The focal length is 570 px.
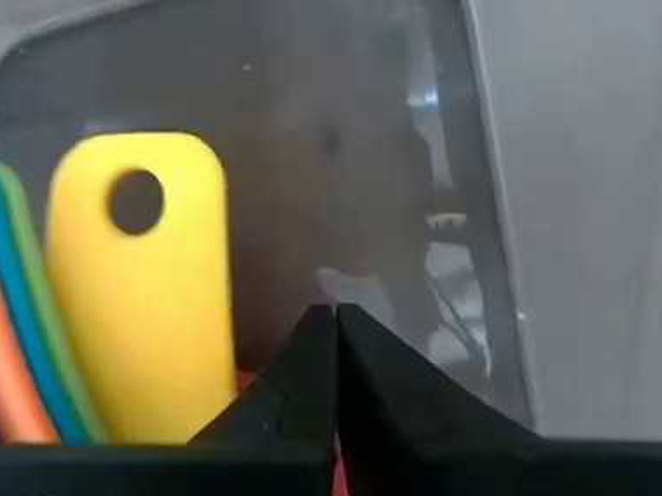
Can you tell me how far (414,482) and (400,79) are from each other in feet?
0.311

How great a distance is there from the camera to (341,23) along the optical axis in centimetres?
12.8

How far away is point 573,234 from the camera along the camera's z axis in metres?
0.141

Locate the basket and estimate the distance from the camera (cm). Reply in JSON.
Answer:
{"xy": [289, 91], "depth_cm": 13.3}

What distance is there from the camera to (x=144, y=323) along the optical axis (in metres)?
0.101

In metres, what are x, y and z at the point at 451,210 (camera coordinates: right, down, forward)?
(0.029, -0.009, 0.140)

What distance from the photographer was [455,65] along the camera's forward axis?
13.0 cm

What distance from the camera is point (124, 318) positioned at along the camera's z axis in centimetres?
10.0

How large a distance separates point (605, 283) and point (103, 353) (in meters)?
0.117

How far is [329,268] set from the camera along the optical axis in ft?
0.477

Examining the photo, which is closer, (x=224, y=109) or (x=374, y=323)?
(x=374, y=323)

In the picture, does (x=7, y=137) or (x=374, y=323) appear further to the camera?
(x=7, y=137)

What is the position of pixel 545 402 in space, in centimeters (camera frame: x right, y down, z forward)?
(5.5, 4.0, 15.5)

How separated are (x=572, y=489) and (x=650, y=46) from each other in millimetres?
122

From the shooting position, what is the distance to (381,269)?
0.145 metres

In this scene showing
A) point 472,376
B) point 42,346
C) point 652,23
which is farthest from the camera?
point 472,376

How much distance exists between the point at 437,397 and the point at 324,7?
0.304 ft

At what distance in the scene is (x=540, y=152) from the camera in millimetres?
136
